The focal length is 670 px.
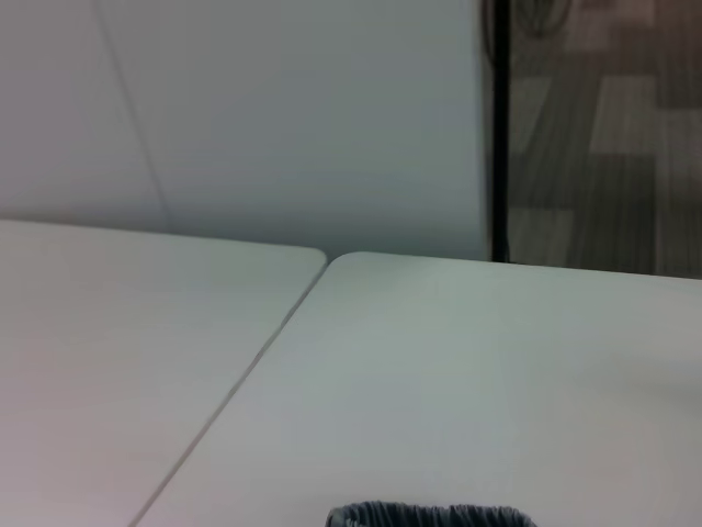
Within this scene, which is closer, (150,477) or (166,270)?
(150,477)

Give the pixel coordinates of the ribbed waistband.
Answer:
(428, 513)

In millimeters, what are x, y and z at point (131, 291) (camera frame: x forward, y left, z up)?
(714, 226, -26)

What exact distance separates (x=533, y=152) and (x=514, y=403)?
1758 millimetres

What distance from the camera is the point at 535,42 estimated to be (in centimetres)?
306.4

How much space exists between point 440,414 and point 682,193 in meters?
1.544

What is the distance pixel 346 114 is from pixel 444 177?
115 millimetres

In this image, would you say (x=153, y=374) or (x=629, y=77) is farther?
(x=629, y=77)

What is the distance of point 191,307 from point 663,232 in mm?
1344

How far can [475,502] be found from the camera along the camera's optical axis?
42.9cm

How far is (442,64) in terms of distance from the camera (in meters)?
0.601

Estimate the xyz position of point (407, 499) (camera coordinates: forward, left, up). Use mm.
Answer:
(438, -42, -151)

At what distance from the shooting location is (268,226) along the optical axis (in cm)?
77.7

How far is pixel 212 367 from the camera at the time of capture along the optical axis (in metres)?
0.583

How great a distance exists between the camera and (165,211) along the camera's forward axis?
82.2 cm

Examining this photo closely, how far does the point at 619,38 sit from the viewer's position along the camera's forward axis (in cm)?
293.1

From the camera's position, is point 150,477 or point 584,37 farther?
point 584,37

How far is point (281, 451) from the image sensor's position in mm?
489
